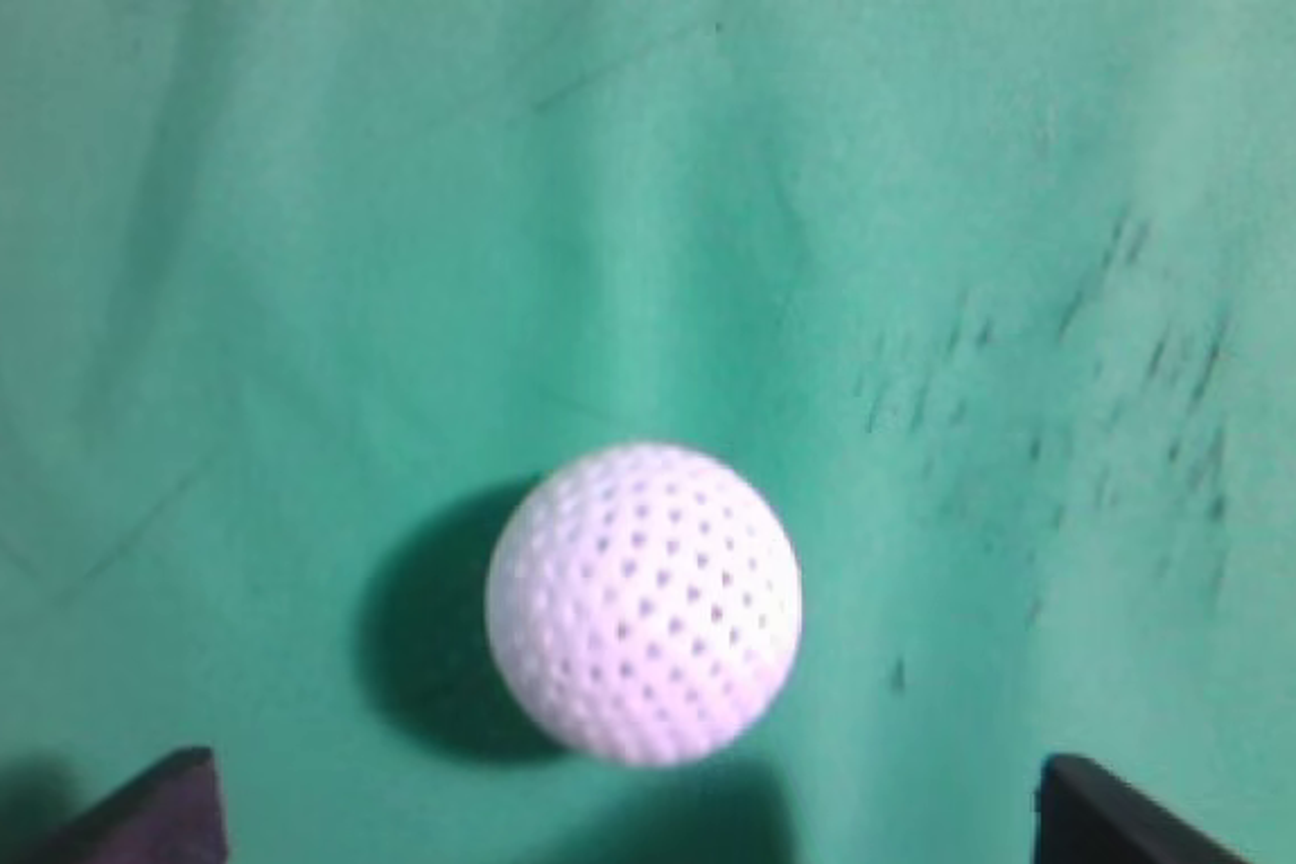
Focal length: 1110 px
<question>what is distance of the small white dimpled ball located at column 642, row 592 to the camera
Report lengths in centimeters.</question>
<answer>Around 12.7 centimeters.</answer>
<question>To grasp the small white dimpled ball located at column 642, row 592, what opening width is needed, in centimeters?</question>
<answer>Around 3.9 centimeters, I'd say.</answer>
